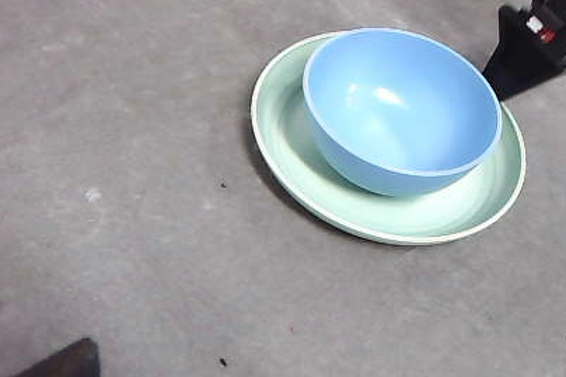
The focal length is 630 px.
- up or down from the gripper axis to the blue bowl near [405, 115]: Down.
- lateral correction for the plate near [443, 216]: Right.
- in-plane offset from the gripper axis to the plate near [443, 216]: Right: 7.1 cm, down: 9.1 cm.
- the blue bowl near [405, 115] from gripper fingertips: 36.9 cm.
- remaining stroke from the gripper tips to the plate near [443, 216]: 29.6 cm.
